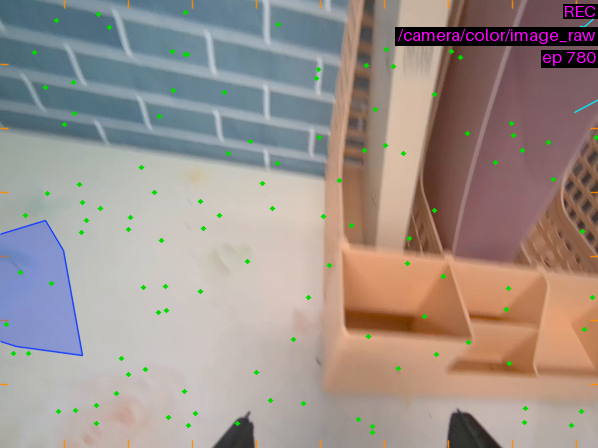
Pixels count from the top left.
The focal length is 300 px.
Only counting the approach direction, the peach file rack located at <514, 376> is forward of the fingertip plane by 10.2 cm.
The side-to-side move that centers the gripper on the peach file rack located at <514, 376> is 12.9 cm right.
